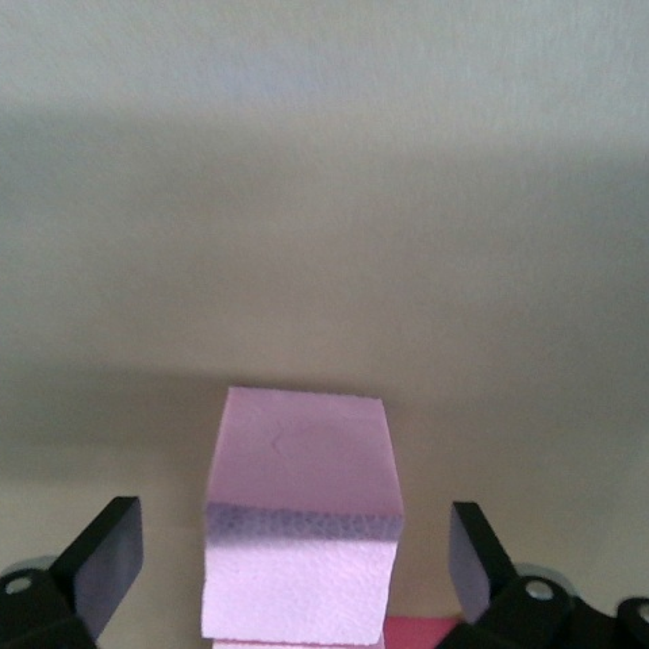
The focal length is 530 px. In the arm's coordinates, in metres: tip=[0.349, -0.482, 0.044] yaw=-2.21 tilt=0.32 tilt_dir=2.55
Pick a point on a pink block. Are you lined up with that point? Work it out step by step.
Pink block: pixel (300, 461)
Where the gripper would land: (297, 528)
Offset right in the picture ≈ 0.002 m
Offset up in the picture ≈ 0.016 m
Picture right, in the arm's axes = (cos(yaw), sin(yaw)) = (cos(-2.21), sin(-2.21)) = (-0.597, -0.803)
Picture up, in the arm's axes = (-sin(yaw), cos(yaw)) = (0.803, -0.597)
Move = offset right × picture right + offset up × picture up = 0.002 × (-0.597, -0.803) + 0.016 × (0.803, -0.597) = (0.012, -0.011) m
Target = tip + move = (0.349, -0.482) + (0.012, -0.011) = (0.361, -0.493) m
Length of the move = √(0.012² + (-0.011)²) = 0.016 m
Lined up (within 0.02 m)? 0.016 < 0.02, so yes
